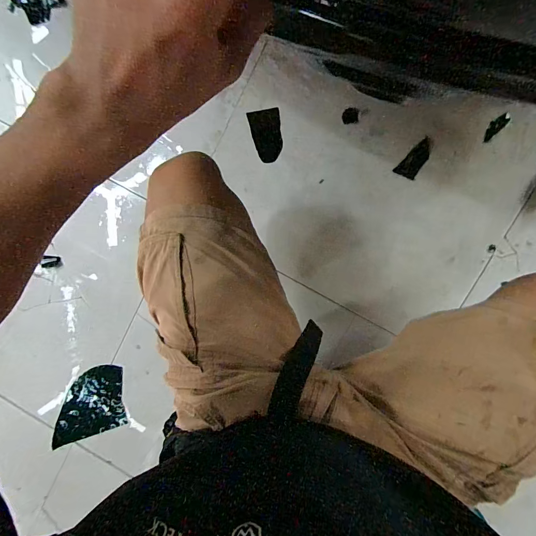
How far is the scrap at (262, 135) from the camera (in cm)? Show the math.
Opposite edges: (261, 109), (271, 163)
True size: about 11.4 cm
Apparent size = sqrt((271 - 261)^2 + (163 - 109)^2) = 55 px
Focal length: about 320 px
Depth = focal length * true size / apparent size = 320 * 11.4 / 55 = 66.3 cm
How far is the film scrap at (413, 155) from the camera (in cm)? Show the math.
Opposite edges: (429, 138), (396, 174)
True size: about 9.7 cm
Apparent size = sqrt((429 - 396)^2 + (174 - 138)^2) = 49 px
Depth = focal length * true size / apparent size = 320 * 9.7 / 49 = 63.3 cm
